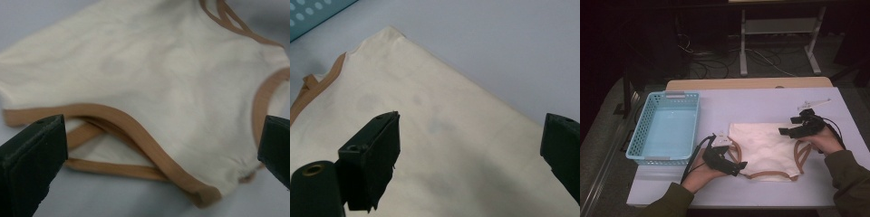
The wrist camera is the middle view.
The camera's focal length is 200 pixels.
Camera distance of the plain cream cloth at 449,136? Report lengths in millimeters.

169 millimeters

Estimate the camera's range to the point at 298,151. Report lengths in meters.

0.201 meters

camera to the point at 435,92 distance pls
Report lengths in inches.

7.7 inches

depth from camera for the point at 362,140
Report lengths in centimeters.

7.2 centimeters

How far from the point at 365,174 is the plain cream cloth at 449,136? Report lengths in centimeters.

10.9 centimeters

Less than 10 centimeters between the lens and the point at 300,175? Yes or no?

Yes

